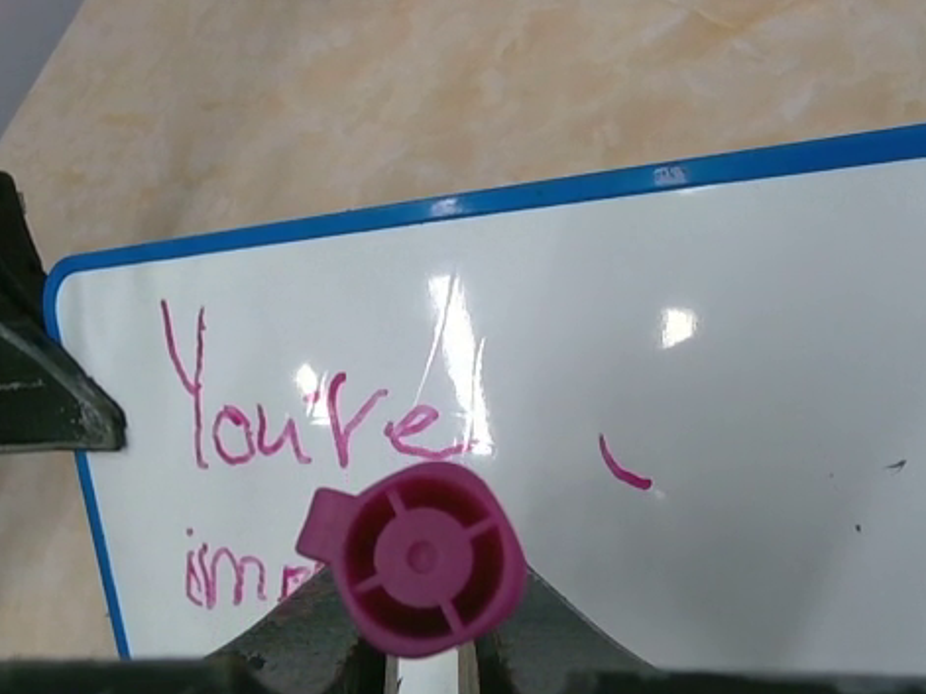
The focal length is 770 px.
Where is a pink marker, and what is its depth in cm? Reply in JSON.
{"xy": [423, 553], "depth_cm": 7.4}
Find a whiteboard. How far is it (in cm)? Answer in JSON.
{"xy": [763, 392], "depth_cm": 15.8}
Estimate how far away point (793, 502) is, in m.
0.159
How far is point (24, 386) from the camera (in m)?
0.263
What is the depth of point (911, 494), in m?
0.148
